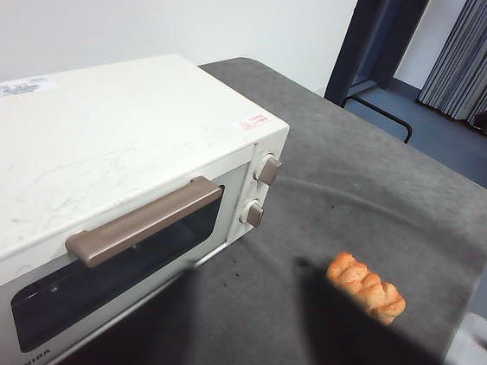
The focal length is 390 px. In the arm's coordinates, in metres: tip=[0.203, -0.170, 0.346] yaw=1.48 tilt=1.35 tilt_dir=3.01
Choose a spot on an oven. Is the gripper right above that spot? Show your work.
Oven: at (113, 150)
Going straight down, the gripper lands: below the image
Offset right in the image ≈ -0.105 m
Offset up in the image ≈ 0.218 m
Image right, in the arm's axes = (cos(yaw), sin(yaw)) = (cos(1.48), sin(1.48)) = (0.091, 0.996)
Image up, in the arm's axes = (-sin(yaw), cos(yaw)) = (-0.996, 0.091)
Move = offset right × image right + offset up × image up = -0.105 × (0.091, 0.996) + 0.218 × (-0.996, 0.091) = (-0.227, -0.085) m
Goal = tip + move = (0.203, -0.170) + (-0.227, -0.085) = (-0.024, -0.255) m
Distance to move = √((-0.227)² + (-0.085)²) = 0.242 m
Lined up (within 0.02 m)? 0.242 ≥ 0.02, so no
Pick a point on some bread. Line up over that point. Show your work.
Bread: at (365, 288)
Going straight down, the gripper lands: below the image
Offset right in the image ≈ 0.203 m
Offset up in the image ≈ 0.263 m
Image right, in the arm's axes = (cos(yaw), sin(yaw)) = (cos(1.48), sin(1.48)) = (0.091, 0.996)
Image up, in the arm's axes = (-sin(yaw), cos(yaw)) = (-0.996, 0.091)
Move = offset right × image right + offset up × image up = 0.203 × (0.091, 0.996) + 0.263 × (-0.996, 0.091) = (-0.243, 0.226) m
Goal = tip + move = (0.203, -0.170) + (-0.243, 0.226) = (-0.040, 0.056) m
Distance to move = √((-0.243)² + 0.226²) = 0.332 m
Already lined up (within 0.02 m)? 0.332 ≥ 0.02, so no
